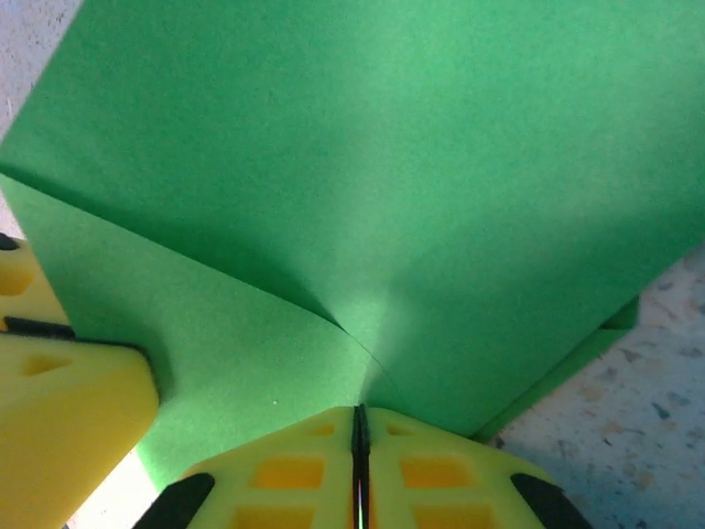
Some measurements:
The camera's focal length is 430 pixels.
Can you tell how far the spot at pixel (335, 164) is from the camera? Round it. The spot at pixel (335, 164) lies at roughly 0.07m from the camera.
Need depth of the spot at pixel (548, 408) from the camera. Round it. In camera coordinates, the spot at pixel (548, 408) has a depth of 0.07m.
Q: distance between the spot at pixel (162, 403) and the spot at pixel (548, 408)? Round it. As the crow flies, the spot at pixel (162, 403) to the spot at pixel (548, 408) is 0.07m.
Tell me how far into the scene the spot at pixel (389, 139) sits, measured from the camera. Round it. Along the camera's viewing axis, the spot at pixel (389, 139) is 0.07m out.
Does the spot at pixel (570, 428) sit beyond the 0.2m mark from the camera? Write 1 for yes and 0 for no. 0
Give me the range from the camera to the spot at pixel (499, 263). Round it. The spot at pixel (499, 263) lies at roughly 0.07m from the camera.
